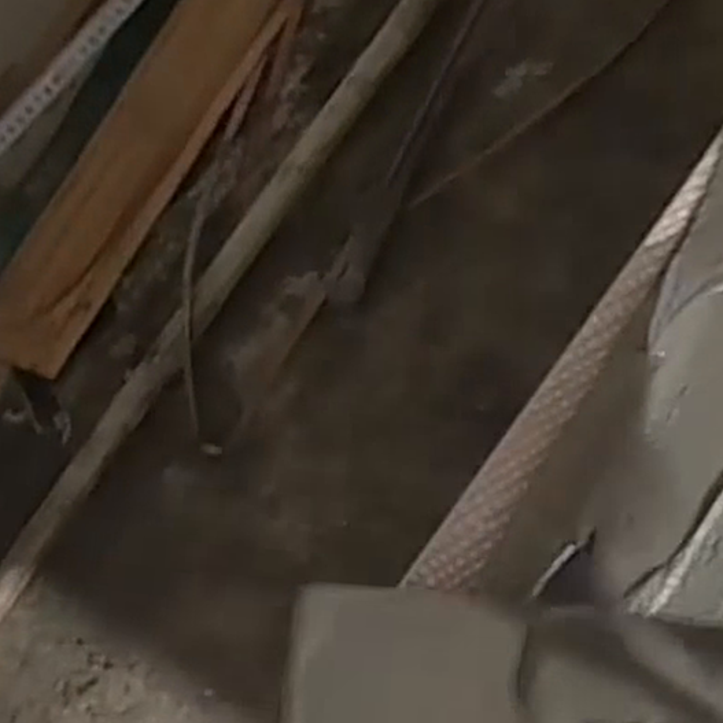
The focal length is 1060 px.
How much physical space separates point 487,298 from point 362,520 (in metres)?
0.204

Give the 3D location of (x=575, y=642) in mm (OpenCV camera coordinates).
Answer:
(79, 104, 390)

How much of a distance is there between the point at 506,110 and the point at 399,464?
0.288 m

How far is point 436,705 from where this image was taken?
1.316 ft

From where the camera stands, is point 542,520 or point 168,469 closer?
point 542,520

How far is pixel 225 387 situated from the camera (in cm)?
81.8

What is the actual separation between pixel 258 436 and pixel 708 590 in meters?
0.458

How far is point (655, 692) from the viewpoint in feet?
1.258

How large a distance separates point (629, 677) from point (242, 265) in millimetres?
505

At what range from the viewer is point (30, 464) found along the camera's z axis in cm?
83.6

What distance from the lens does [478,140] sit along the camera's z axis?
82.3 cm

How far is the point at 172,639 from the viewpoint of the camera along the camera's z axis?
81.2cm

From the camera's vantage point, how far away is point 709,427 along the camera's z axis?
16.69 inches

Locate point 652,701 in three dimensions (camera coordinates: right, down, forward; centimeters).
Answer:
(10.6, 12.4, 38.4)

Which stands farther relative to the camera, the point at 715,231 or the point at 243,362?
the point at 243,362

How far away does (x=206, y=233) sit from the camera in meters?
0.811

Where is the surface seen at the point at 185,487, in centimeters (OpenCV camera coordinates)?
(-13.4, 9.7, 81.4)

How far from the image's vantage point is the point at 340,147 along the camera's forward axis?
81.9 cm

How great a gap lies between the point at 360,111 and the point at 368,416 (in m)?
0.234

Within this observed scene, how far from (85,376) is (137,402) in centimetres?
4.9
